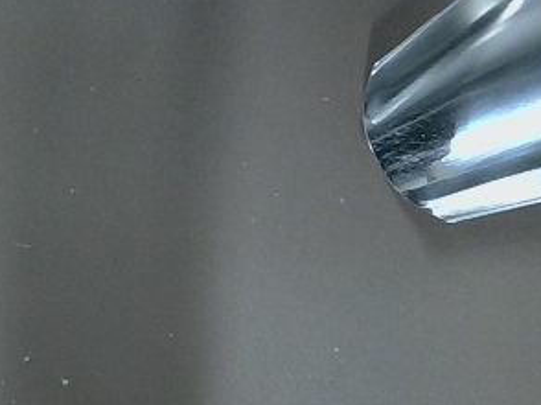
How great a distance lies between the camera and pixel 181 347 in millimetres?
366

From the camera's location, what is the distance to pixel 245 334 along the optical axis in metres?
0.365

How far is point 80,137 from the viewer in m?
0.363

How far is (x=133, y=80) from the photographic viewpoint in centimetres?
36.0

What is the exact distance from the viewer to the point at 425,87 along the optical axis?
0.340m

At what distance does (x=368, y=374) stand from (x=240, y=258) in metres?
0.073

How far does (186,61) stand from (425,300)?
143 millimetres

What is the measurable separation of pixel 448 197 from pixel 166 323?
130 millimetres

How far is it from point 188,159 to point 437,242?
0.110 metres

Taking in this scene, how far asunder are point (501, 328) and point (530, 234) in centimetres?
4.1

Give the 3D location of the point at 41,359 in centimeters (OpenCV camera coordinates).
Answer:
(-10.0, 6.9, 36.9)

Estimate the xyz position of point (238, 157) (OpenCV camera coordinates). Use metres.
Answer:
(-0.014, -0.019, 0.361)

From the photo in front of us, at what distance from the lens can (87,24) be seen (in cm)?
36.0

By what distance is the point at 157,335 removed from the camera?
1.203 ft

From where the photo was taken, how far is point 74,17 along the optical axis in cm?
36.0

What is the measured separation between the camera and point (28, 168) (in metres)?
0.364

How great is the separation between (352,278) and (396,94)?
7.9 centimetres

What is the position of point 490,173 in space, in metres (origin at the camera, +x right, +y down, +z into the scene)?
(0.086, -0.011, 0.339)
